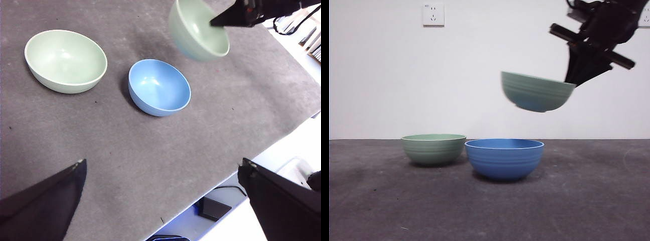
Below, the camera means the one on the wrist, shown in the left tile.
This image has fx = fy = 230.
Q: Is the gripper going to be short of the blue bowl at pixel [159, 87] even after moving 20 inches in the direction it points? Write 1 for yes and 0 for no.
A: 0
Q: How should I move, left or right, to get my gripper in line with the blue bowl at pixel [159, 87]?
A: Left
